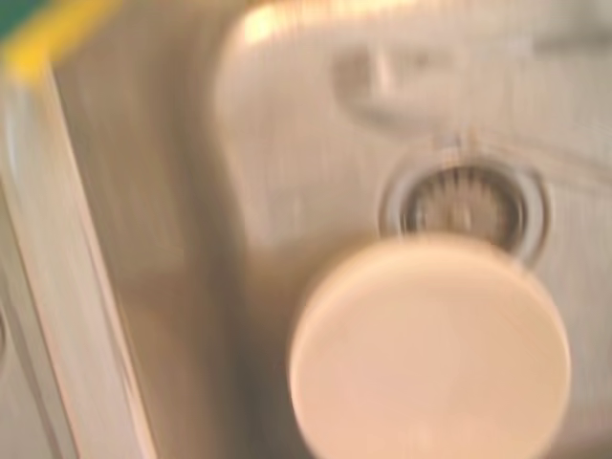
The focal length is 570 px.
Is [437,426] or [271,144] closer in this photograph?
[437,426]

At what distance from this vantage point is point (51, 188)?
1.232 feet

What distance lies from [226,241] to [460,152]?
0.547ft

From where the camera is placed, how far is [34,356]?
1.290ft

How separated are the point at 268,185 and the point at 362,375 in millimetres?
144

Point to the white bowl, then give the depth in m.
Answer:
(430, 349), 0.305 m

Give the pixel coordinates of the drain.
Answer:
(469, 206)

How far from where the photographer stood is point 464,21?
37.0 centimetres

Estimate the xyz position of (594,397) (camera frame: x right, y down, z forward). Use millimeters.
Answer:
(196, 115, 404)

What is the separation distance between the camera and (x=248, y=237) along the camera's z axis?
1.258 ft

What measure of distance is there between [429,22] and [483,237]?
14.5 cm

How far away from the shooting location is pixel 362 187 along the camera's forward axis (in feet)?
1.26

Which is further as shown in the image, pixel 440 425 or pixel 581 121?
pixel 581 121

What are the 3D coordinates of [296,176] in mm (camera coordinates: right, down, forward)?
(-11, -38, 382)

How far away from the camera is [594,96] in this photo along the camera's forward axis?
1.248 ft

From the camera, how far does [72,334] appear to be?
0.39 m

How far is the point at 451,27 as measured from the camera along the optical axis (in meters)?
0.37

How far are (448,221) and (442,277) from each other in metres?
0.10
